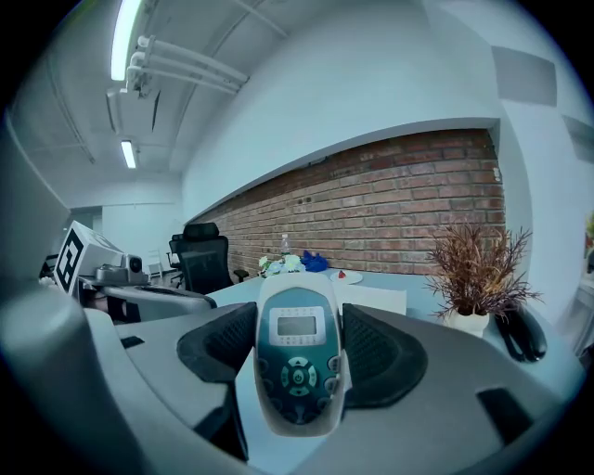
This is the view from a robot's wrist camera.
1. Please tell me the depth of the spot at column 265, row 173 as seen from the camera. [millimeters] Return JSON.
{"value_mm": 951}
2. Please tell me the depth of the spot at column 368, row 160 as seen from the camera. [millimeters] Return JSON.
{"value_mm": 646}
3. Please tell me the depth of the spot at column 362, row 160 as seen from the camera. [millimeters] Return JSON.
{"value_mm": 664}
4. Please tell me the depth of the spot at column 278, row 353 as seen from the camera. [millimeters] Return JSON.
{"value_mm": 67}
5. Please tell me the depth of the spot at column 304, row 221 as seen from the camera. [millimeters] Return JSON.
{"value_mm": 945}
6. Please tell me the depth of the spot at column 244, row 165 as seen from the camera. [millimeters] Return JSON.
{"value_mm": 1126}
